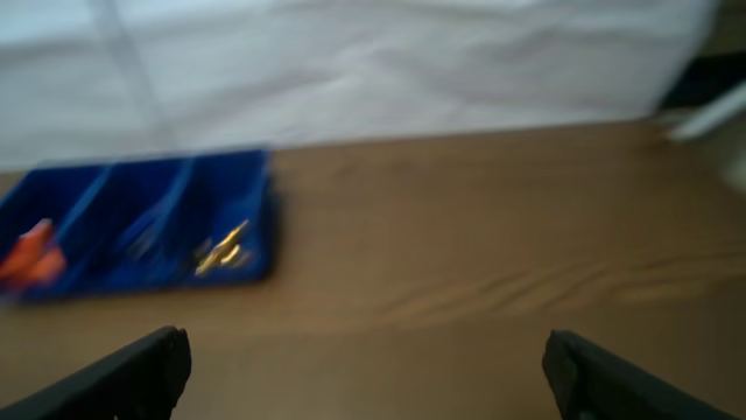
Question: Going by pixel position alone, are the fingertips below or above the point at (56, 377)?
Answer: In the photo, the fingertips are above the point at (56, 377).

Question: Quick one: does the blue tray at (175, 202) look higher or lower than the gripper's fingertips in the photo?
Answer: In the photo, the blue tray at (175, 202) appears higher than the gripper's fingertips.

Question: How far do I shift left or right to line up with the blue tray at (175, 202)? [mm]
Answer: That's 211 mm left.

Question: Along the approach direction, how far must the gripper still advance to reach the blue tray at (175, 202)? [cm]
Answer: 28.0 cm or so.

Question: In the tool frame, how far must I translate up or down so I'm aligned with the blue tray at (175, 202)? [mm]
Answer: Move 105 mm down.

